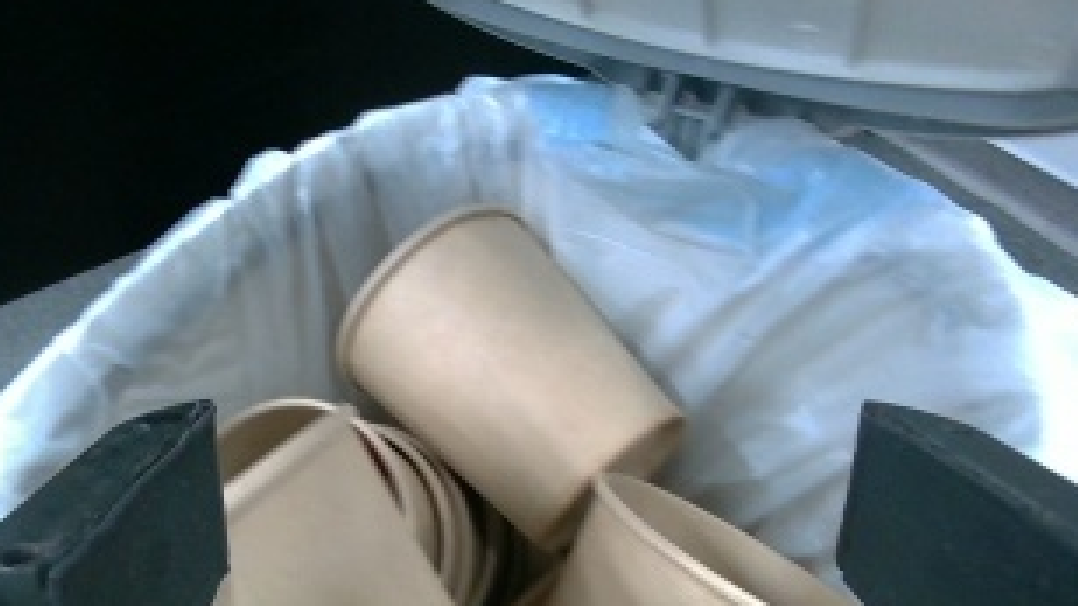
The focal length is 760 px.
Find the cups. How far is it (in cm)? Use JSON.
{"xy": [498, 362], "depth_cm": 19.9}
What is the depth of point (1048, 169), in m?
1.38
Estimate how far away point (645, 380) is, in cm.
20.1
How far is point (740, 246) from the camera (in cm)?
18.6
